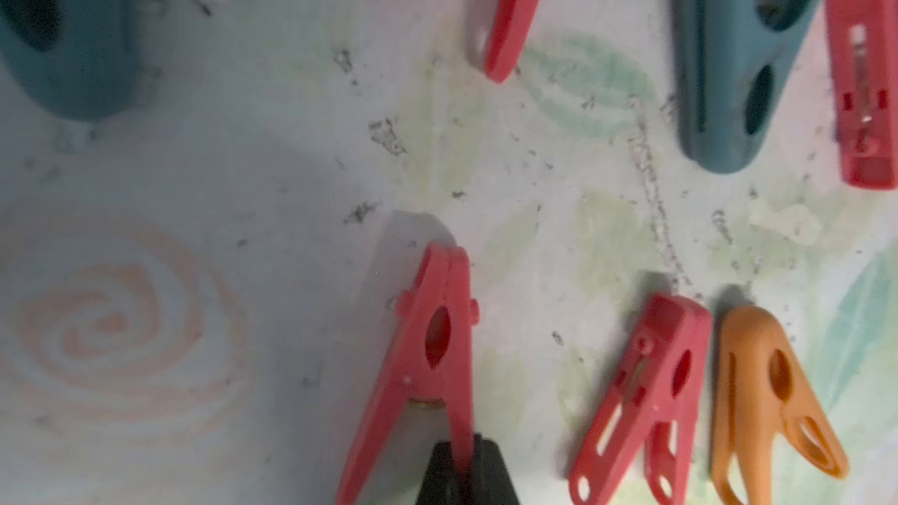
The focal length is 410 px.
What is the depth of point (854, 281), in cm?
12.4
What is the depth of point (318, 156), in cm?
7.7
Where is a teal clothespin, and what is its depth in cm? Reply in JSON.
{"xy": [746, 16], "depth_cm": 7.9}
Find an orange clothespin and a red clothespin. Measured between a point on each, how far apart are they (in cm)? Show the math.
Orange clothespin: pixel (766, 400), depth ≈ 10.4 cm
Red clothespin: pixel (648, 410), depth ≈ 9.6 cm
Difference across the image ≈ 3.3 cm
Depth difference = 10.4 - 9.6 = 0.8 cm
Distance = √(difference across the image² + depth difference²) = √(3.3² + 0.8²) = 3.4 cm
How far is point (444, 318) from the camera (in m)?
0.084
